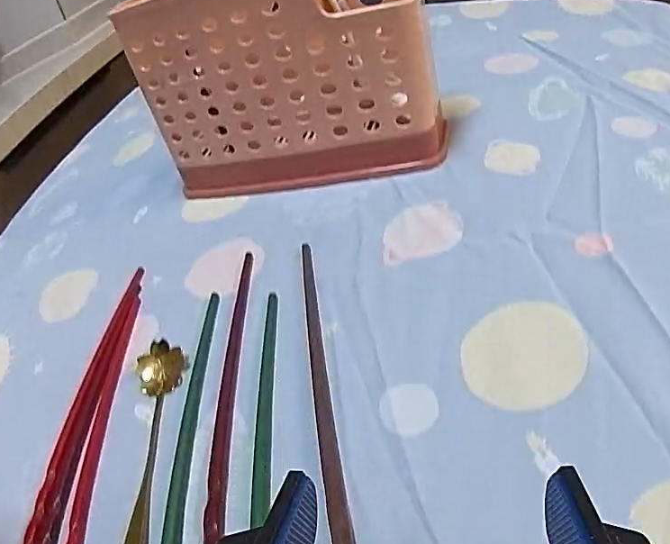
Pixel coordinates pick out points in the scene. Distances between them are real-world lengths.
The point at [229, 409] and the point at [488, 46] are 39 centimeters apart.
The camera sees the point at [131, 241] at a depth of 37 centimeters.
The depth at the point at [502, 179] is 30 centimeters.
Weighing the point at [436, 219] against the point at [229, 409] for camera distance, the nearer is the point at [229, 409].
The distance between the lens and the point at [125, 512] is 21 centimeters.
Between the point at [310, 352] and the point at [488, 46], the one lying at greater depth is the point at [488, 46].
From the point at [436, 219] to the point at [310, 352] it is 10 centimeters.
